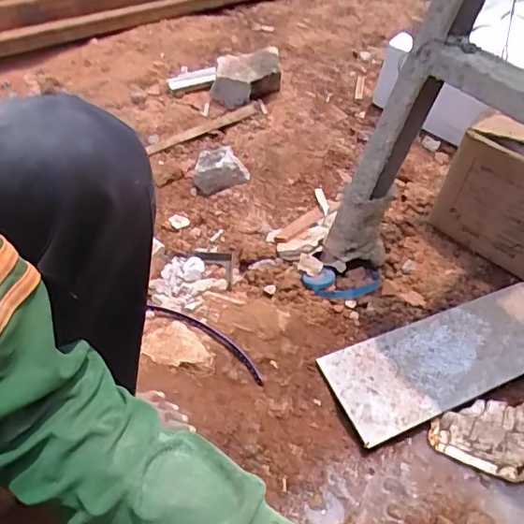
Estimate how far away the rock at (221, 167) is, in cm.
113.1
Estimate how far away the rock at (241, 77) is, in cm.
134.3
